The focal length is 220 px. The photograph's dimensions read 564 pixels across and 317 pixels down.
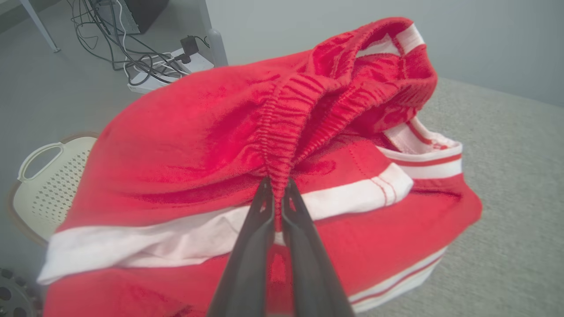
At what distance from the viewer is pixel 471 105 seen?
0.739 feet

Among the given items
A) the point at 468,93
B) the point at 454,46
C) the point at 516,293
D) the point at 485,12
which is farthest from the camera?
the point at 454,46

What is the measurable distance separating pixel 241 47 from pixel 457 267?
67.0 centimetres

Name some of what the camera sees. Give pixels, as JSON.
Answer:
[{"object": "cream perforated basket", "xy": [48, 176]}, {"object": "power strip", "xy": [168, 66]}]

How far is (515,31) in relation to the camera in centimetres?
37.8

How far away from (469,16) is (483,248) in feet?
1.577

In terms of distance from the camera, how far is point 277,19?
1.692ft

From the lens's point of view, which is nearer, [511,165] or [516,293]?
[516,293]

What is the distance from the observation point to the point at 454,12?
0.392 metres

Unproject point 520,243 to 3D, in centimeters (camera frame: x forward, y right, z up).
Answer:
(14.1, 16.6, -5.1)

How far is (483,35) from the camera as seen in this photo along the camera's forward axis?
0.403 m

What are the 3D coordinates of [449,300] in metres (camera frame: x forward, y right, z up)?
(0.126, 0.101, -0.079)

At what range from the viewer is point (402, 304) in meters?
0.127

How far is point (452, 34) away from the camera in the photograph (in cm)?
42.0

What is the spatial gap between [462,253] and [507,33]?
511 mm

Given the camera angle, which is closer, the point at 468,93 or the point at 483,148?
the point at 483,148

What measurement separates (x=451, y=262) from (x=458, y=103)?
17.9 centimetres

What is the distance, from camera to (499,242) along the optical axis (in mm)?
142
